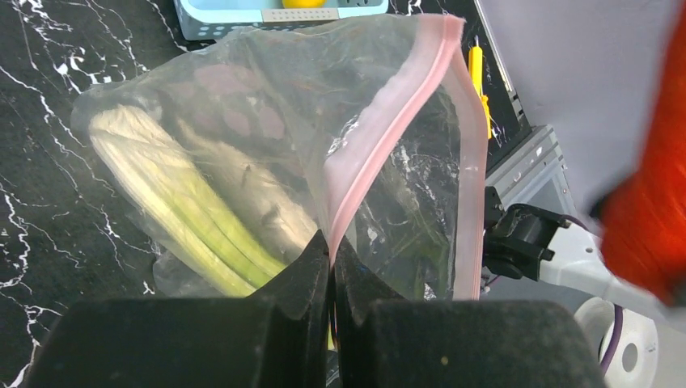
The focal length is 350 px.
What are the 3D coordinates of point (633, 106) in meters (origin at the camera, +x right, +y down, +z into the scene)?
(0.446, -0.137, 0.519)

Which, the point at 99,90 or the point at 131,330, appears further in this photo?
the point at 99,90

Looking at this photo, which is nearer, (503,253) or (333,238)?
(333,238)

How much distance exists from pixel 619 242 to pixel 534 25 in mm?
544

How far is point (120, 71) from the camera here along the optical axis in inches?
12.99

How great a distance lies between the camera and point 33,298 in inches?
11.96

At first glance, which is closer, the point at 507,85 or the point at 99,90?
the point at 99,90

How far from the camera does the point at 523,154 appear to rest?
615 mm

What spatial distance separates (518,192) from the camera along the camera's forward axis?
61.0 centimetres

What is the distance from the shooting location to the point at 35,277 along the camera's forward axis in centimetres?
30.4

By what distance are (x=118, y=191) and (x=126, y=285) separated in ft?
0.300

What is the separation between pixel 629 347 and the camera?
0.671 m

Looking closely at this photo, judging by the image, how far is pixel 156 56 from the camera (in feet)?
1.126

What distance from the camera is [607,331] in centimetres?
65.3

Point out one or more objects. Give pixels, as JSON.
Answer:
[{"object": "yellow fruit", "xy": [302, 4]}]

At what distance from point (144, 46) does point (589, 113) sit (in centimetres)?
65.0

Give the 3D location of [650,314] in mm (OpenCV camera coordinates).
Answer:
(315, 117, 347)

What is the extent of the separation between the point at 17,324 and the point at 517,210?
536 mm
